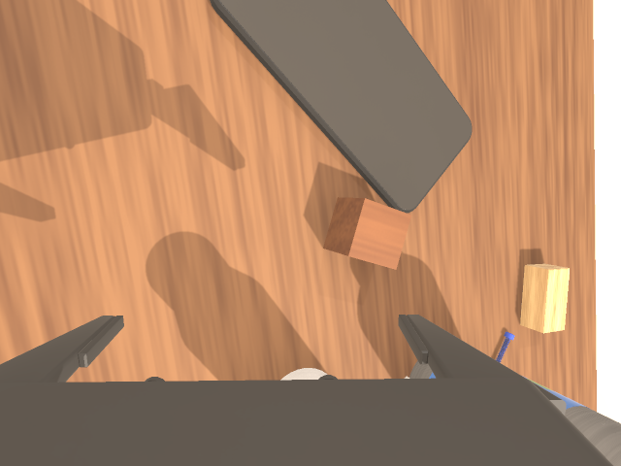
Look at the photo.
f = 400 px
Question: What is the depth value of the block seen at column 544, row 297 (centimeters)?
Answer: Depth: 26.5 cm.

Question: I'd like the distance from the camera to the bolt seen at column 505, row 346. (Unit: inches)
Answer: I'd estimate 10.7 in.

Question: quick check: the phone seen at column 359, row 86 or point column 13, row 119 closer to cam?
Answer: Point column 13, row 119.

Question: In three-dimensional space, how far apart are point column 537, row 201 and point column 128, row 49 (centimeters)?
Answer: It comes to 26.2 cm.

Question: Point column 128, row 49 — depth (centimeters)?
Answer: It's roughly 17.2 cm from the lens.

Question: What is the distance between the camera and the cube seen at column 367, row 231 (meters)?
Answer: 0.193 m, roughly.

